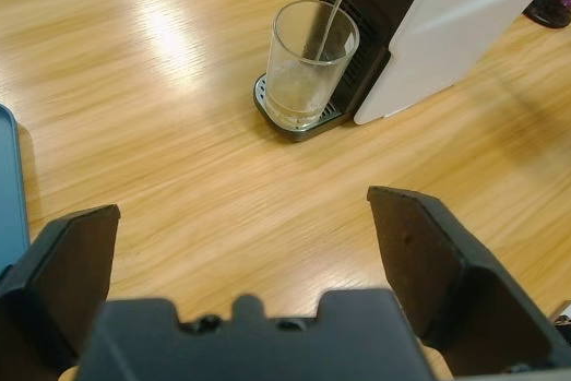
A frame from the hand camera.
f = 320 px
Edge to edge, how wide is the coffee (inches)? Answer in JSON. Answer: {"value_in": 2.2}
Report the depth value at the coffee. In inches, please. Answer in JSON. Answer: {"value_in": 11.2}
